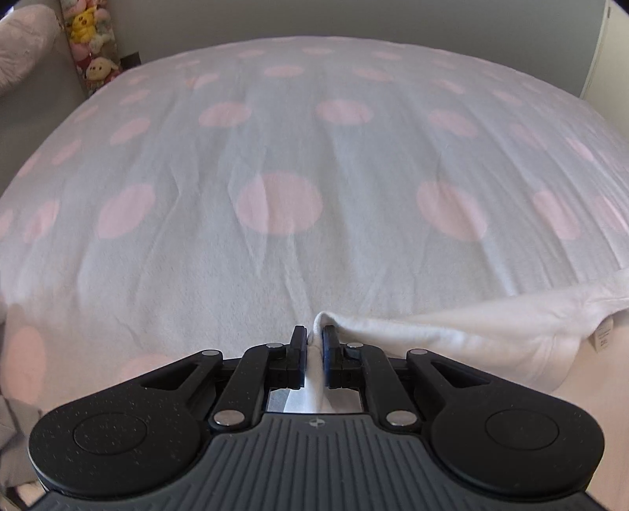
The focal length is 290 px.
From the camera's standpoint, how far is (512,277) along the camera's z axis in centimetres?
19.4

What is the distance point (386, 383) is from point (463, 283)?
0.477ft

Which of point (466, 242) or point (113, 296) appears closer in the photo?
point (113, 296)

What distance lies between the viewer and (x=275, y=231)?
0.22m

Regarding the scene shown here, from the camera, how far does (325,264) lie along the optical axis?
7.88 inches

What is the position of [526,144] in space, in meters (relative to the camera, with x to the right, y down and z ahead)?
(0.312, -0.174, 0.328)

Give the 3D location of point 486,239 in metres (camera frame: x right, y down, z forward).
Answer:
(0.142, -0.018, 0.216)

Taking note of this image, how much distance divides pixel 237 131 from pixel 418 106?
25.1 centimetres

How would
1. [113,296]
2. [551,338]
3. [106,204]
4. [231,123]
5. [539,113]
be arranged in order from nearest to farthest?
1. [551,338]
2. [113,296]
3. [106,204]
4. [231,123]
5. [539,113]

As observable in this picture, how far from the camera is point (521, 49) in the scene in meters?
1.05

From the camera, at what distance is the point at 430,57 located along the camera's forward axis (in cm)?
55.9

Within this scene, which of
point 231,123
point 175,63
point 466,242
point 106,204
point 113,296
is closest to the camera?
point 113,296

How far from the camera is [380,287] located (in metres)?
0.19

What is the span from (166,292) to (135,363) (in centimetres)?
5.5

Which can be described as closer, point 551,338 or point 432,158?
point 551,338

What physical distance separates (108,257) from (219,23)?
1.53m

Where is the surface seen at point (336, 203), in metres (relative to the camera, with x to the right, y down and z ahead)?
(0.016, -0.047, 0.235)

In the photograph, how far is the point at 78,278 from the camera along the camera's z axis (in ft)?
0.63

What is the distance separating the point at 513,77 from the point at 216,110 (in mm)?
819

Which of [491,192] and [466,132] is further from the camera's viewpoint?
[466,132]

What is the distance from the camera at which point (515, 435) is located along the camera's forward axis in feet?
0.15

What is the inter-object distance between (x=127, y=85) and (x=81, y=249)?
0.55m

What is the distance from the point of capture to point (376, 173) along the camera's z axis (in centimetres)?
25.9
